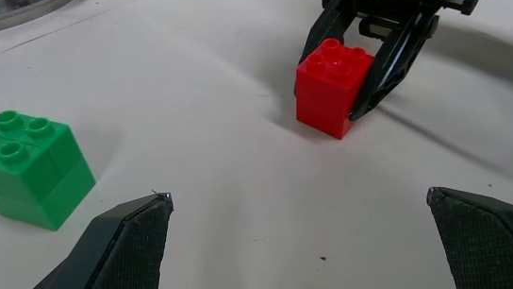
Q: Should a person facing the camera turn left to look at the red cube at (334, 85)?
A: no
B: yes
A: B
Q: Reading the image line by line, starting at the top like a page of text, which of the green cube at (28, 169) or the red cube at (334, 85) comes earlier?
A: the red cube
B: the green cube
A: A
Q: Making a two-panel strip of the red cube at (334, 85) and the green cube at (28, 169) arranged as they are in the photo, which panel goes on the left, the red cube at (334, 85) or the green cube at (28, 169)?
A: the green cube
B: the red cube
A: A
